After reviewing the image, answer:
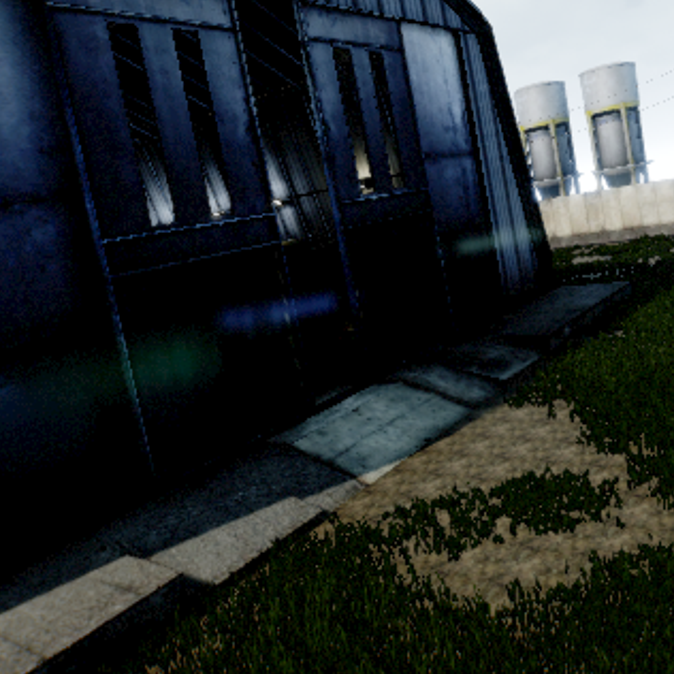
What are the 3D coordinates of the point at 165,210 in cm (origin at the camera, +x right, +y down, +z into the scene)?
(-1016, -788, 4206)

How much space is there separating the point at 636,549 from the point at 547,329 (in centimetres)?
1215

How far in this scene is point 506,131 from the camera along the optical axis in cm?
2618

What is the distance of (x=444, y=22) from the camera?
2301 centimetres

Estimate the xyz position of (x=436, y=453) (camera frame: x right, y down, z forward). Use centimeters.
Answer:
(224, 246, 1500)

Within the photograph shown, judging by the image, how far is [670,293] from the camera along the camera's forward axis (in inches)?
947

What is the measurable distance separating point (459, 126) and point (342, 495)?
49.3ft

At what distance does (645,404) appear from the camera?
1451cm

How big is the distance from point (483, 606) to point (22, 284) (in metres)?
9.67

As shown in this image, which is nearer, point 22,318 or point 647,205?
point 22,318

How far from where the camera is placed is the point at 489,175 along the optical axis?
82.1 ft

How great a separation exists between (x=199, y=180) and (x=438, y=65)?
11.6 metres

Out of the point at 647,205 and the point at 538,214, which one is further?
the point at 647,205

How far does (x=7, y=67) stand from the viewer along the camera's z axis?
42.0 ft

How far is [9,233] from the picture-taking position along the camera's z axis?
12.9 metres

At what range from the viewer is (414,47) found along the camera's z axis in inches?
850

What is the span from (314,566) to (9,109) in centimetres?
973

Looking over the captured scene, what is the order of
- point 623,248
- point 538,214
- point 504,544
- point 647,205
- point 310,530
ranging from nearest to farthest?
point 504,544 → point 310,530 → point 538,214 → point 623,248 → point 647,205

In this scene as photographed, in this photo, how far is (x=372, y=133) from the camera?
19578mm

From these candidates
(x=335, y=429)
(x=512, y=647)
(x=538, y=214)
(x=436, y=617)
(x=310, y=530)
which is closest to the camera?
(x=512, y=647)

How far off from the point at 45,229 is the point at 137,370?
3182mm

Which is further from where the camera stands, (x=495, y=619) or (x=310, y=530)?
(x=310, y=530)

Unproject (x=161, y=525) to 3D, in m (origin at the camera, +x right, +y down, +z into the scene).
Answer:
(-3.02, 3.26, 12.86)
